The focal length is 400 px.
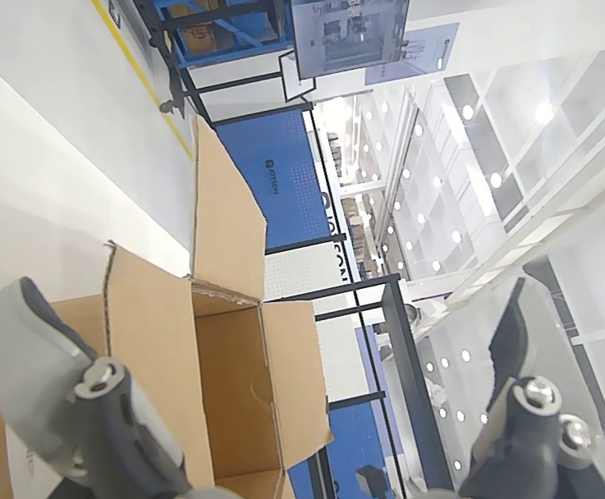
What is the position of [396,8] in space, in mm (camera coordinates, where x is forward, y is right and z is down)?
(2604, 621, -1602)

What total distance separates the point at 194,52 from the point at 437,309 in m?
5.64

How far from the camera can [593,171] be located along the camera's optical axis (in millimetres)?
4057

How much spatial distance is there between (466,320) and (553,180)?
109.93 inches

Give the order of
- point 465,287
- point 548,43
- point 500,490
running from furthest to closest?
point 465,287 → point 548,43 → point 500,490

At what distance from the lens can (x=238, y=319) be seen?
0.51m

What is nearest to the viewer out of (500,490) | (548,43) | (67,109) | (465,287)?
(500,490)

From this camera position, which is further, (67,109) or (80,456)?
(67,109)

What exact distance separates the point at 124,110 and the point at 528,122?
4985mm

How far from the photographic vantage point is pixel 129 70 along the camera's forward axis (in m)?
2.31

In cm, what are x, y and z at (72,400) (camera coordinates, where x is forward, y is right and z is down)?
(9.0, -5.3, 3.5)

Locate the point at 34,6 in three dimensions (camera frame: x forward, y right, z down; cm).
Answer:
(148.1, -100.0, -90.9)

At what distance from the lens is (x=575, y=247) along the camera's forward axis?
5.14 metres

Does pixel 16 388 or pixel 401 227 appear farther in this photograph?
pixel 401 227

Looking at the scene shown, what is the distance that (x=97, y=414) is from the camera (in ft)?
0.27

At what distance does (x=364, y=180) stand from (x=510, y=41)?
398.8 centimetres

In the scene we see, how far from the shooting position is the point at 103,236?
1.555 feet

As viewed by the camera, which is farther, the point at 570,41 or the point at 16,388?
the point at 570,41

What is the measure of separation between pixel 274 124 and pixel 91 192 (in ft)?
10.66

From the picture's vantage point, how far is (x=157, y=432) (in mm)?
87

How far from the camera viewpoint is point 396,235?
7.41m

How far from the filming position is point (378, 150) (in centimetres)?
701.0

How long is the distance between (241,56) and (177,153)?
92.9cm
